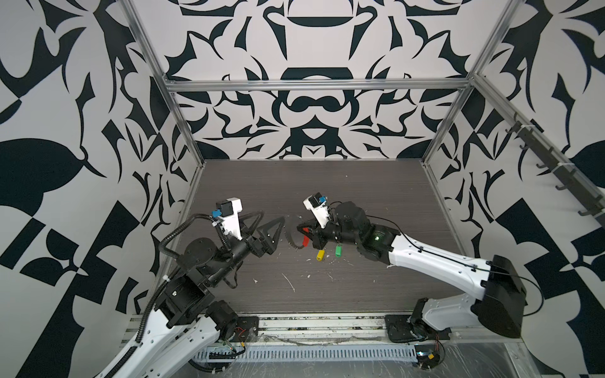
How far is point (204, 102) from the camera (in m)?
1.018
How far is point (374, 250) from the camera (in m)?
0.556
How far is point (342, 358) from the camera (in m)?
0.706
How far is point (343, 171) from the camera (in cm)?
124.0
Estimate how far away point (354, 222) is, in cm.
56.5
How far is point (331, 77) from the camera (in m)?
0.946
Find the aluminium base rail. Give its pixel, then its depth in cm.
(277, 329), 76.3 cm
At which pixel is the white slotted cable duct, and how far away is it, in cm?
(395, 352), 71.6 cm
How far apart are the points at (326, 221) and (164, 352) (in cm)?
48.7
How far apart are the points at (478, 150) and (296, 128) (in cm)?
75.0
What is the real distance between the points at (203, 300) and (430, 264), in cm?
46.1
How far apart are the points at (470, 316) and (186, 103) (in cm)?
118.0
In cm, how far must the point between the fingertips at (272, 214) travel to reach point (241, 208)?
10.1
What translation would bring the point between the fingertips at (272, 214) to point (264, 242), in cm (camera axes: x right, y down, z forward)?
-0.5, 4.8, -9.3
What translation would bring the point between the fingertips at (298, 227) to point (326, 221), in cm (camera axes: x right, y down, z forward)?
7.9, -2.9, -7.2
